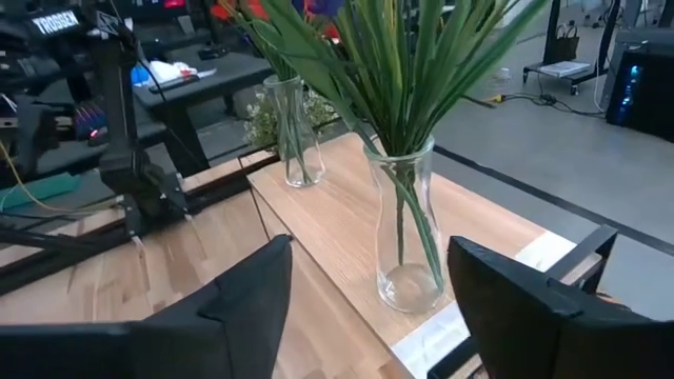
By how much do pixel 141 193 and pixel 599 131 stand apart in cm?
281.2

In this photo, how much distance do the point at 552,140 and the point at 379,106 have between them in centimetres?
263.3

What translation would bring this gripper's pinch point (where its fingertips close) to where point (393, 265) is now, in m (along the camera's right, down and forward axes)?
(0.028, 0.041, 0.157)

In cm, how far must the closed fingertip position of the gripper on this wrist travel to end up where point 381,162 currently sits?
11.1

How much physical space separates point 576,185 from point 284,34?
2.20 metres

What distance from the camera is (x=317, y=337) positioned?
1.446 feet

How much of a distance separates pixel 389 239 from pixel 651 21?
321.0cm

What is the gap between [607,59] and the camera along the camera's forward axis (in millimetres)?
2819

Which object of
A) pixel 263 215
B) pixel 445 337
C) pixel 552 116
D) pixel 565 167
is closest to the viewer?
pixel 445 337

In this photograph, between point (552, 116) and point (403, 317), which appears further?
point (552, 116)

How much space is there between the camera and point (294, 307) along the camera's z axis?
0.49 metres

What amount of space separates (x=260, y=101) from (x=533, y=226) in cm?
51.3

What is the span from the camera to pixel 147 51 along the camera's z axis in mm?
1191

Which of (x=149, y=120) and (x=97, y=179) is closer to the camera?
(x=149, y=120)

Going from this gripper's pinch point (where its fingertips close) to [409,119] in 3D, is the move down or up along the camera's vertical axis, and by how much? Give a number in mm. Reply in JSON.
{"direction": "up", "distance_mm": 57}

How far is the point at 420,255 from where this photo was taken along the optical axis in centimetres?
25.6

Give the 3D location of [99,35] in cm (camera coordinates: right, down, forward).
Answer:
(-40.3, -25.4, 55.7)

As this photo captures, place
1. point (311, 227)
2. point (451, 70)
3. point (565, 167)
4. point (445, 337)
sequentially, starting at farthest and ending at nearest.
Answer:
point (565, 167), point (311, 227), point (445, 337), point (451, 70)

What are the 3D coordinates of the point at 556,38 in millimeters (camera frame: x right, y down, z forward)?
(1946, -1378, 3093)

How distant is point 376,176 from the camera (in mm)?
230

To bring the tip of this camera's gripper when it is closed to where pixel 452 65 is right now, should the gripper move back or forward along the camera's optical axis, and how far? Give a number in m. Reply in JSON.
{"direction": "forward", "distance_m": 0.055}

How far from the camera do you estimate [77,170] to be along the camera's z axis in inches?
38.86

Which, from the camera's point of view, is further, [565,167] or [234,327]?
[565,167]

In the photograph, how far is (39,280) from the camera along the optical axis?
24.80 inches

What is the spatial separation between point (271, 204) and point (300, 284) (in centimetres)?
14.9

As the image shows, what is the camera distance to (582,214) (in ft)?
5.66

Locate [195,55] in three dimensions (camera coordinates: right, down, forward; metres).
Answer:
(-0.630, -0.568, 1.441)
